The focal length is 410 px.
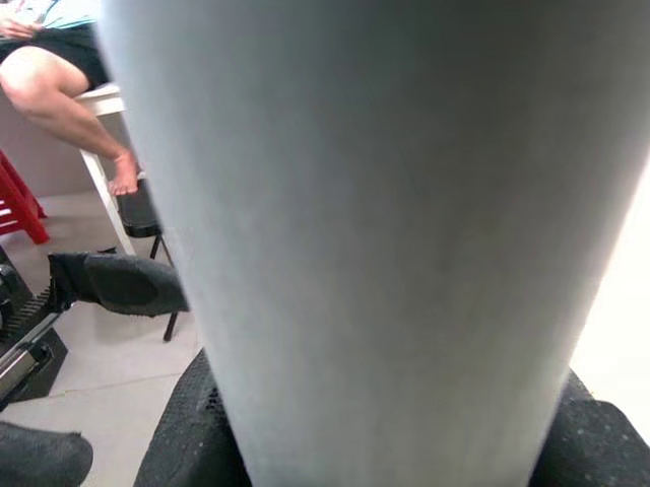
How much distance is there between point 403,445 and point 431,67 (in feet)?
0.169

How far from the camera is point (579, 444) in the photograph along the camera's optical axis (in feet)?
0.197

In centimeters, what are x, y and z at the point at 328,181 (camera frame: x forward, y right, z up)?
(4.5, 0.0, 0.6)

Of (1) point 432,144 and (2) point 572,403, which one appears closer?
(1) point 432,144

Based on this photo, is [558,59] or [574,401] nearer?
[558,59]

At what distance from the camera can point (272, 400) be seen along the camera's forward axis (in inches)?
2.38

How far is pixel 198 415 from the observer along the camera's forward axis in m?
0.064

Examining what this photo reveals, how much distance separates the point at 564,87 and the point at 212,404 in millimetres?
64

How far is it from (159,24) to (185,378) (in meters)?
0.053

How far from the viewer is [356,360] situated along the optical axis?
0.177ft

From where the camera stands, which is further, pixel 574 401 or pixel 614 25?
pixel 574 401

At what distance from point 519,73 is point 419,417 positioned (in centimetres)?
4.5

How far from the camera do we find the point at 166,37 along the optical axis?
0.042 m

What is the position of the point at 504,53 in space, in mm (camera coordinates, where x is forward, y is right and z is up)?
(39, 17, 18)

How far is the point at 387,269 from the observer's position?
0.048 m

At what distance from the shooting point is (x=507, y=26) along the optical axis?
0.038 m

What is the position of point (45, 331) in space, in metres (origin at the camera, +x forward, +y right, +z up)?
(0.169, -0.117, -0.038)

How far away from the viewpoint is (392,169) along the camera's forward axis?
4.3 cm

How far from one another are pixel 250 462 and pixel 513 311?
0.046 metres

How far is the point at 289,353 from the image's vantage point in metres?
0.056
